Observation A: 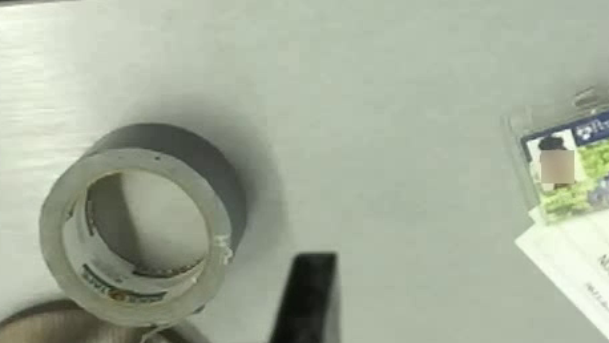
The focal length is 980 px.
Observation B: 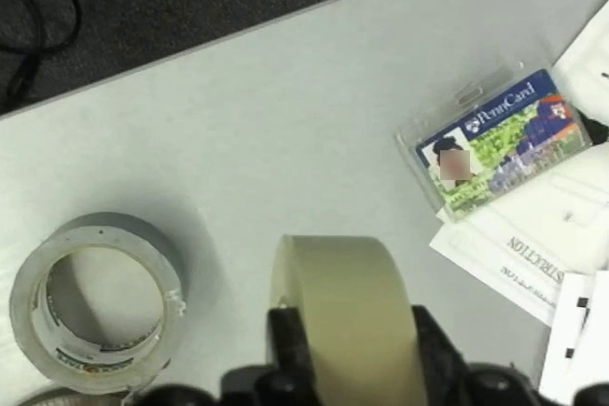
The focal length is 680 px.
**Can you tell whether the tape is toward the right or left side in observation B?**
Left.

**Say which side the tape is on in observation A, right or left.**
Left.

